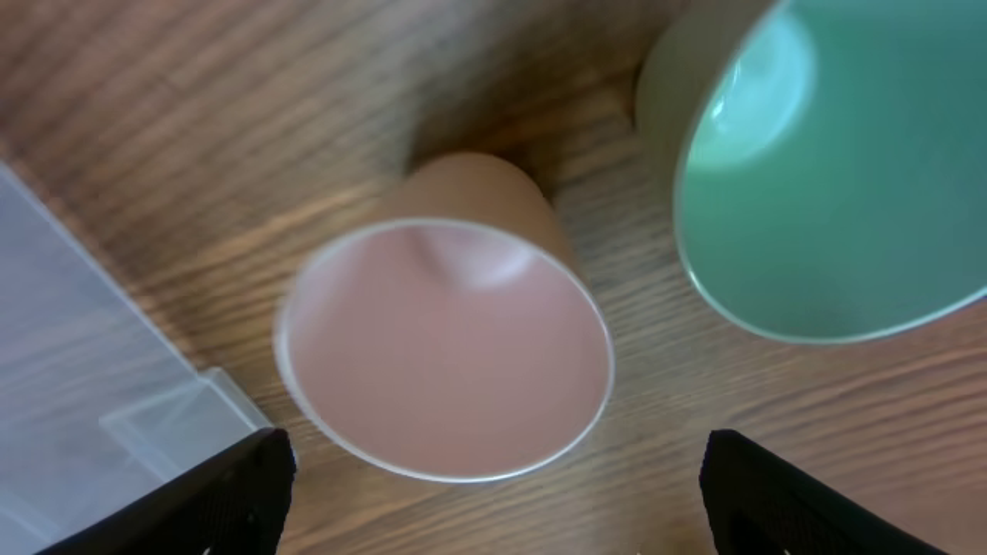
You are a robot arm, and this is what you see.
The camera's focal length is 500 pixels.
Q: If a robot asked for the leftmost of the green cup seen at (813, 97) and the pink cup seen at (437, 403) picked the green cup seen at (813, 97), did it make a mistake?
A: yes
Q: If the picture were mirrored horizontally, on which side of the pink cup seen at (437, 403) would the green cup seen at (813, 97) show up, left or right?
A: left
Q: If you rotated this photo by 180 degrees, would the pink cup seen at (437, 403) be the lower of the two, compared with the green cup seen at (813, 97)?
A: no
